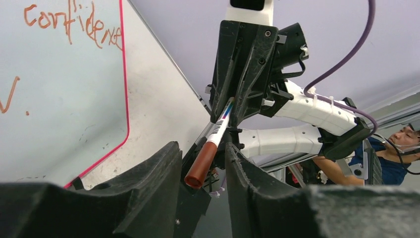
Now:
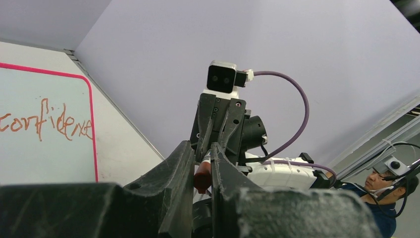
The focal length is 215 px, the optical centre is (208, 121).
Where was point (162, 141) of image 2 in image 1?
[187, 63]
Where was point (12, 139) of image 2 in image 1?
[40, 37]
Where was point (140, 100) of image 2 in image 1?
[168, 14]
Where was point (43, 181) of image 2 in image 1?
[77, 87]
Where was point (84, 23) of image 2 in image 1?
out of view
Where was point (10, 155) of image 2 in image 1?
[43, 55]
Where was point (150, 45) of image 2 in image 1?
out of view
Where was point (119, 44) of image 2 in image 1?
out of view
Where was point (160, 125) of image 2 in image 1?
[187, 45]
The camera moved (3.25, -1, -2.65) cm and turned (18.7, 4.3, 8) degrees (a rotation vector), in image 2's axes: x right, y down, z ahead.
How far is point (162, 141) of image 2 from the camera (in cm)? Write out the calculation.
Match in image 1: (187, 63)
Lens distortion: small
Corrected for the turn = (187, 63) rotated by (-18.7, -4.3, -8) degrees = (168, 139)
Disparity in x = 168 - 162 = 6 px, too small to triangulate
Depth by eye ≈ 86.0 cm
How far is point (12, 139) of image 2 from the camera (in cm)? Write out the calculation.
Match in image 1: (40, 37)
Lens distortion: small
Corrected for the turn = (40, 37) rotated by (-18.7, -4.3, -8) degrees = (17, 133)
Disparity in y = 133 - 139 = -6 px, too small to triangulate
Depth by eye ≈ 25.4 cm
